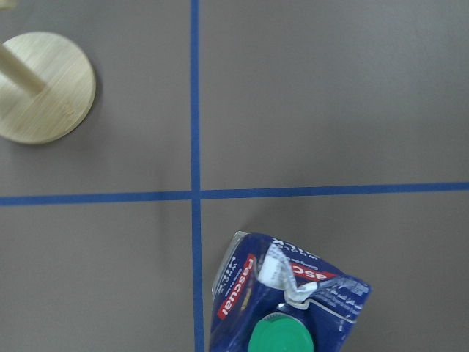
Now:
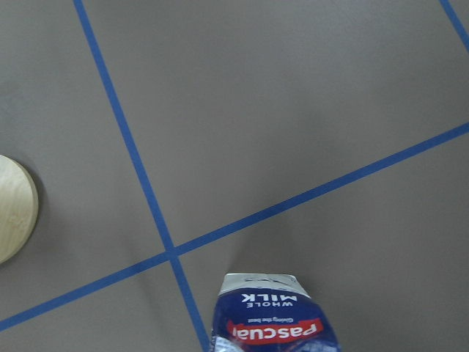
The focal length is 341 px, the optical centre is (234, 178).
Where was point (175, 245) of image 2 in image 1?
[202, 188]
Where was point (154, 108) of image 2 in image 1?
[228, 62]
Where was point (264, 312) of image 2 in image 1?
[292, 254]
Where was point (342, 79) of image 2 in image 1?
[401, 102]
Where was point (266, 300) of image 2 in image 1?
[294, 248]
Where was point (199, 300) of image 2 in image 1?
[205, 244]
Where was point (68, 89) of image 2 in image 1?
[156, 14]
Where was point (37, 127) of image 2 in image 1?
[115, 36]
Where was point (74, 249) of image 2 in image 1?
[109, 157]
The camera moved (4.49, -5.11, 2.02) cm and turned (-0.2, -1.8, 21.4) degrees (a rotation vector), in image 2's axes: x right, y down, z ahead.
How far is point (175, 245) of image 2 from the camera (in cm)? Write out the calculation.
Match in image 1: (202, 188)
Lens distortion: small
With the camera's turn undone = (202, 188) rotated by (0.2, 1.8, -21.4) degrees = (218, 196)
Parallax in y = 196 - 245 = -49 px
Pixels from centre = 196 - 178 = 18 px
Depth = (focal length × move down - pixels from centre × move ahead) / parallax = (341 × (-5.11) - 18 × 2.02) / (-49) = (-1742.51 - 36.36) / (-49) = -1778.87 / (-49) = 36.3 cm
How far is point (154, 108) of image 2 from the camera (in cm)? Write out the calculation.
Match in image 1: (228, 62)
Lens distortion: small
With the camera's turn undone = (228, 62) rotated by (0.2, 1.8, -21.4) degrees = (196, 69)
Parallax in x = 196 - 154 = 42 px
Pixels from centre = 196 - 234 = -38 px
Depth = (focal length × move right - pixels from centre × move ahead) / parallax = (341 × 4.49 - (-38) × 2.02) / 42 = (1531.09 - (-76.76)) / 42 = 1607.85 / 42 = 38.3 cm
